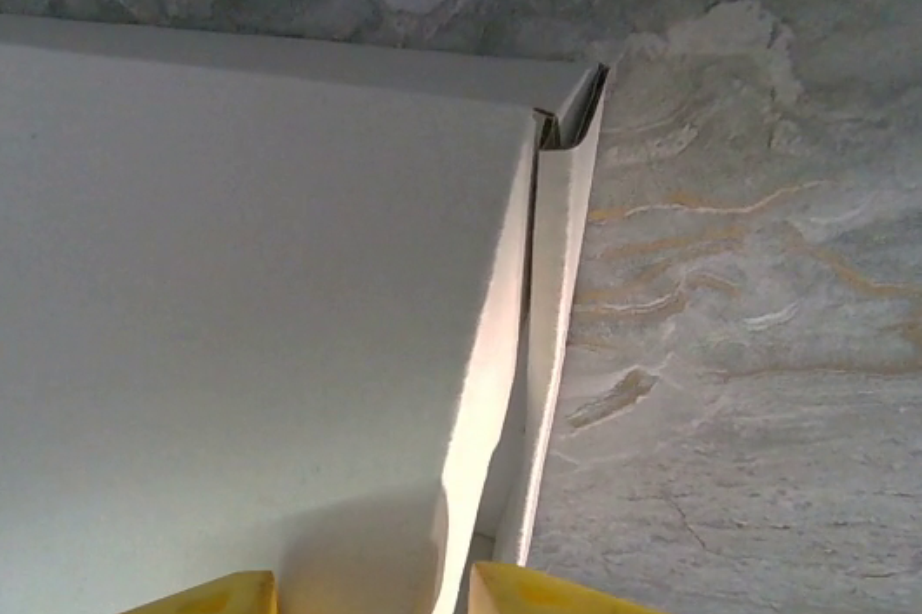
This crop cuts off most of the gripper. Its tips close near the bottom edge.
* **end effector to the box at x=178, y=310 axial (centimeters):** 2.2
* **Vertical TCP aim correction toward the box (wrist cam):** up
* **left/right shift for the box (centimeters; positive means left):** +2.8
